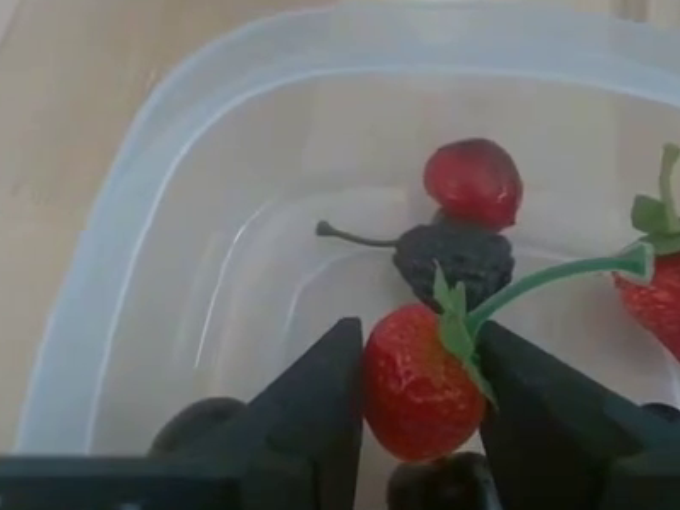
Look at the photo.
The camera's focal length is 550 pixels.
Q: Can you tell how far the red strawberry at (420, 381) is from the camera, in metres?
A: 0.092 m
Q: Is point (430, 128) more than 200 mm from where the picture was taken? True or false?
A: False
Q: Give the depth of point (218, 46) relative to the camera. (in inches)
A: 6.5 in
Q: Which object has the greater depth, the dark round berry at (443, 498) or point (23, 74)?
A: Point (23, 74)
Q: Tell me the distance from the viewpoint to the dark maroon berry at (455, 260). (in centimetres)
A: 11.8 cm
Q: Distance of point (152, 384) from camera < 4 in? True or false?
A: False
